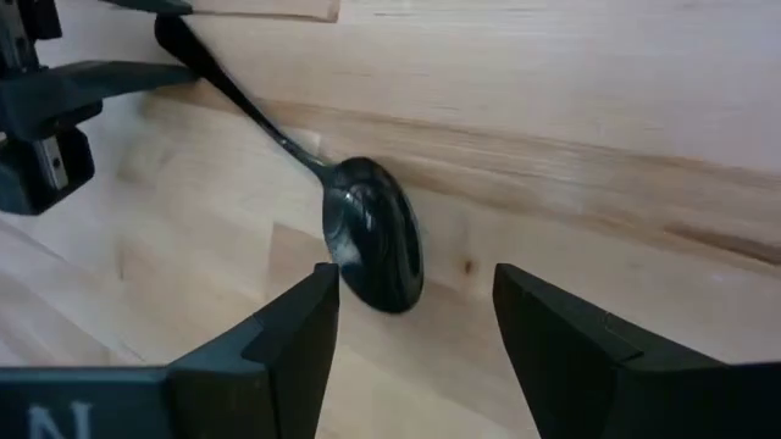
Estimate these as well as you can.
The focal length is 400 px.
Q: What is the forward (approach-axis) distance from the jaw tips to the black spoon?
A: Approximately 29mm.
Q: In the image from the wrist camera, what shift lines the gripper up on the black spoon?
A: Left 17mm, up 6mm.
